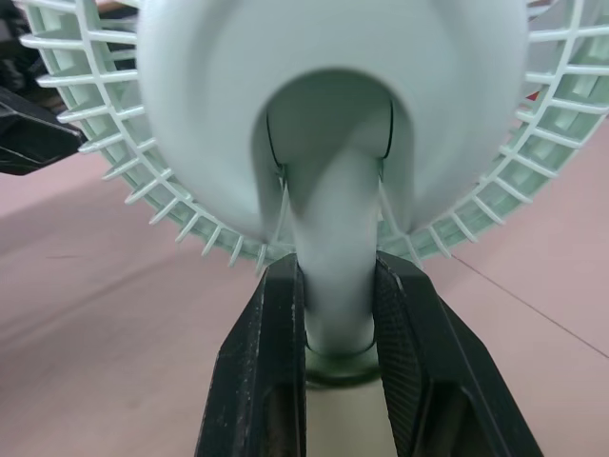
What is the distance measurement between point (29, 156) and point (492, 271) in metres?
0.244

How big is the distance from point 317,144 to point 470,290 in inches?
7.95

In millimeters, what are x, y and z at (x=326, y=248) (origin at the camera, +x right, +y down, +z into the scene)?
(4, 3, 76)

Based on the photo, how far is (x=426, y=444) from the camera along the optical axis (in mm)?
63

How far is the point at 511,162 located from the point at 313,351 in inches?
2.71

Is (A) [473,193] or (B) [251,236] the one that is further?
(A) [473,193]

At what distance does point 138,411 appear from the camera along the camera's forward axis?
0.665ft

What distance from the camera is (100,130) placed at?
0.092 metres

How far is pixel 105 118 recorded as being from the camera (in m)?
0.091

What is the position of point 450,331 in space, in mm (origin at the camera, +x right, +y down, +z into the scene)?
(25, 17, 63)

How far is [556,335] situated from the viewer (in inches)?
7.89

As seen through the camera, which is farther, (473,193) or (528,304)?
(528,304)

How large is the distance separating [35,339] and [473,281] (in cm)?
29.5

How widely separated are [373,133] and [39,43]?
0.072m

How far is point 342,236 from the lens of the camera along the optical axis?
7.4 cm

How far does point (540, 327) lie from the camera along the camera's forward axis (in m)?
0.205

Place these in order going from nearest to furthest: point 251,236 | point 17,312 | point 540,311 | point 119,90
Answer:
point 251,236 < point 119,90 < point 540,311 < point 17,312

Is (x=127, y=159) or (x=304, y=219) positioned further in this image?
(x=127, y=159)

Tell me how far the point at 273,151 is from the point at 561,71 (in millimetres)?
65

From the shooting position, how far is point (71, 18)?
0.256 ft

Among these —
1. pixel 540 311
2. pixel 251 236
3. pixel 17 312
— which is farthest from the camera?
pixel 17 312

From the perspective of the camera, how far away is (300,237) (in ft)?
0.253

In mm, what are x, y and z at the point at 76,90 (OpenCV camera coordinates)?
(-54, -33, 86)
